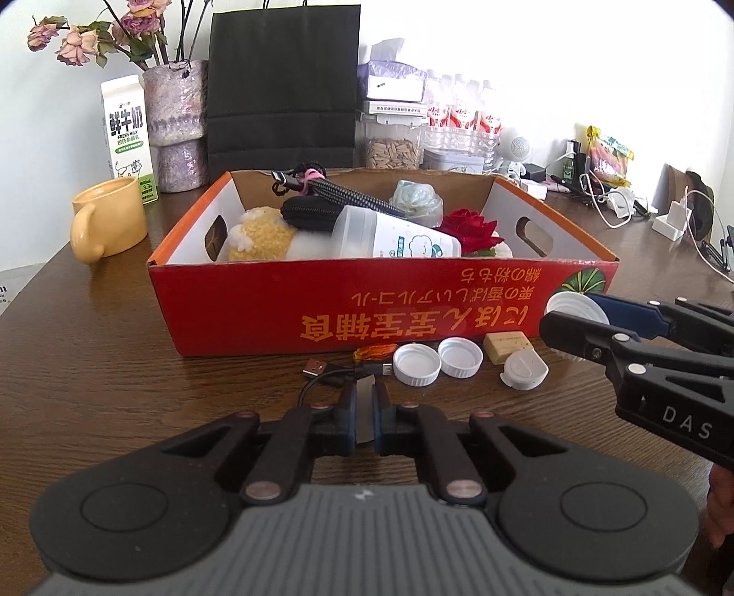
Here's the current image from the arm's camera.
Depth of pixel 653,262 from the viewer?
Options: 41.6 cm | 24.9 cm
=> 41.6 cm
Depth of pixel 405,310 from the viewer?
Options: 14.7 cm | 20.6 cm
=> 20.6 cm
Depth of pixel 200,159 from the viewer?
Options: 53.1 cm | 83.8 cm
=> 53.1 cm
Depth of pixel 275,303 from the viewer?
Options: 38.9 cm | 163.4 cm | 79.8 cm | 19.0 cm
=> 19.0 cm
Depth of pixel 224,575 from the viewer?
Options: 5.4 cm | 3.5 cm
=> 3.5 cm
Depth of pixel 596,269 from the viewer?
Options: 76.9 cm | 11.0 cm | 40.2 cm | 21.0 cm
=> 21.0 cm
